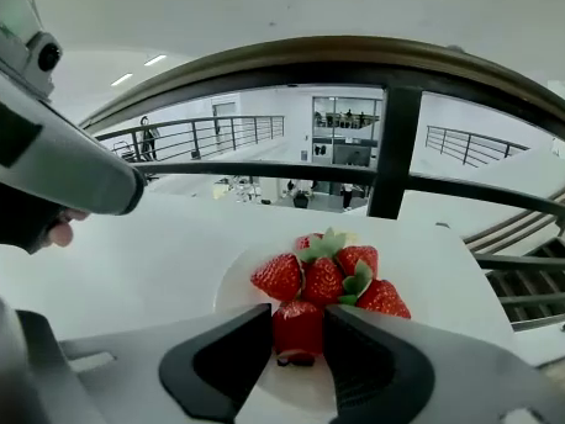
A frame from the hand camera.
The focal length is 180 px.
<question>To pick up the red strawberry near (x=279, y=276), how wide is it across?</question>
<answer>Probably around 0.028 meters.</answer>
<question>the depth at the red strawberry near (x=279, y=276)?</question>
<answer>Roughly 0.109 meters from the viewpoint.</answer>
